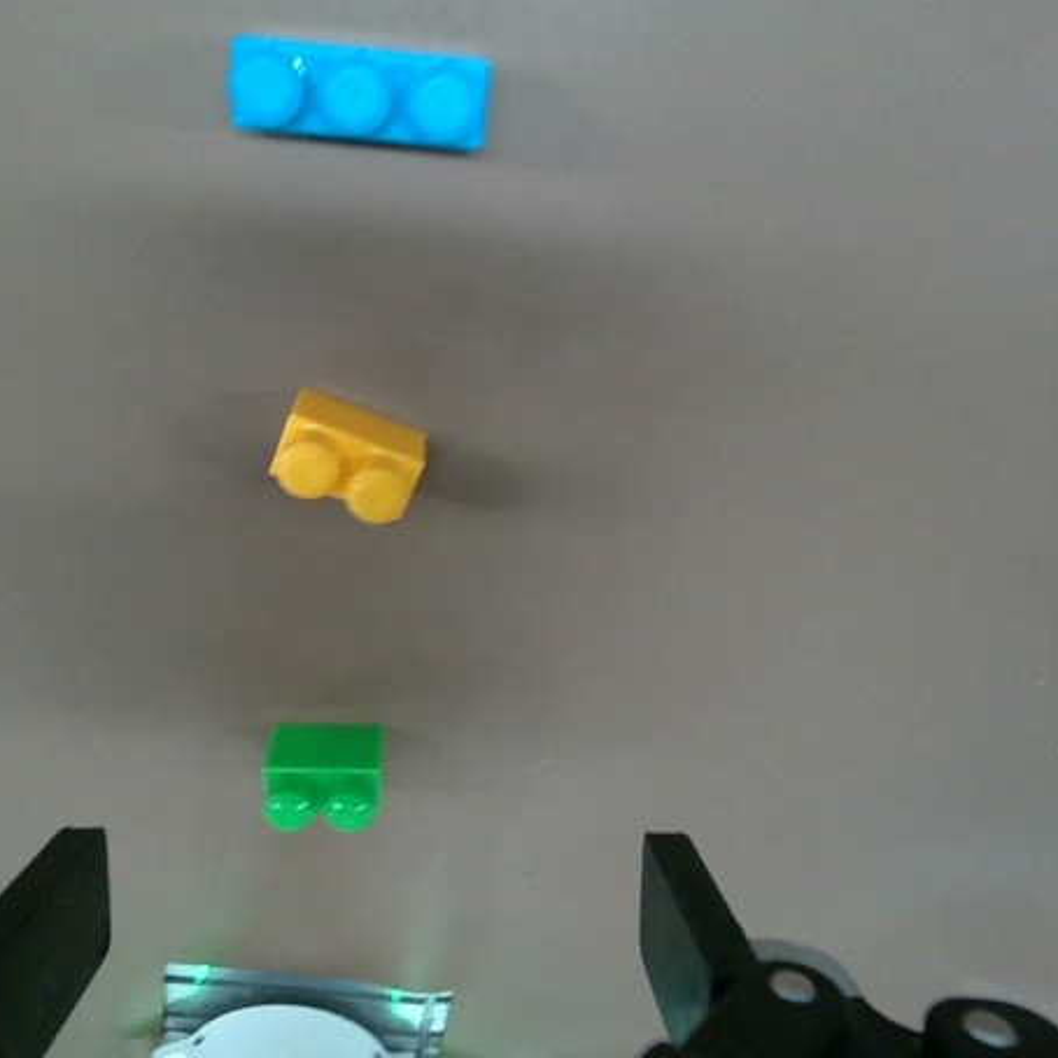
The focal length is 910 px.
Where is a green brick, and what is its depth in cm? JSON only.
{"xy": [322, 767], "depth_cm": 48.2}
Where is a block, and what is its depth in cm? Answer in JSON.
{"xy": [301, 89], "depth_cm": 31.9}
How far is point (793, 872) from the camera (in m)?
0.567
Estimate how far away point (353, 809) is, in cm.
47.5
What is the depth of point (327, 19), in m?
0.354
